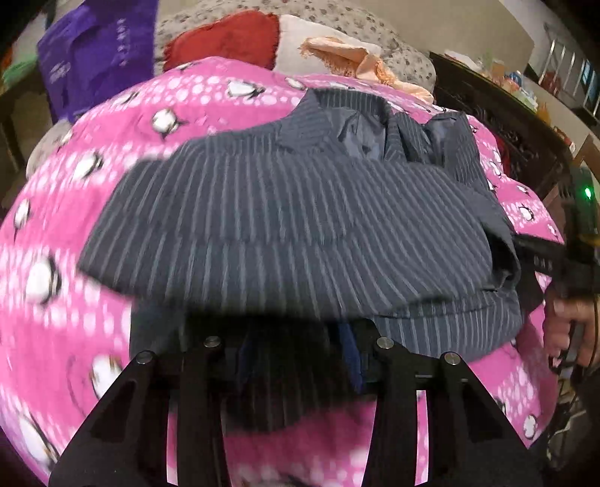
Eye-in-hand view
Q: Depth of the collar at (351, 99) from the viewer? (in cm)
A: 27.3 cm.
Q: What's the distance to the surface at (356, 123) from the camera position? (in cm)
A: 25.3 cm.
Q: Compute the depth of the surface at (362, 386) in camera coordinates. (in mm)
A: 64 mm.
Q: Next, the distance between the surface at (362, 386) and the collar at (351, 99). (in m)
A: 0.331 m.
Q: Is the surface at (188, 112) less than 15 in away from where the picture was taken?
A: Yes.
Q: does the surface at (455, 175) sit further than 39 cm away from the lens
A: No.
